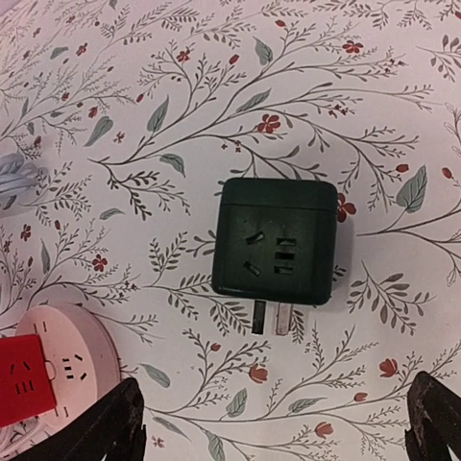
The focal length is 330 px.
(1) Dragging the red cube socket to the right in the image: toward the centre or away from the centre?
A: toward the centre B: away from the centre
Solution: A
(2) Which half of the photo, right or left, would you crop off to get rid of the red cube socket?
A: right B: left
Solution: B
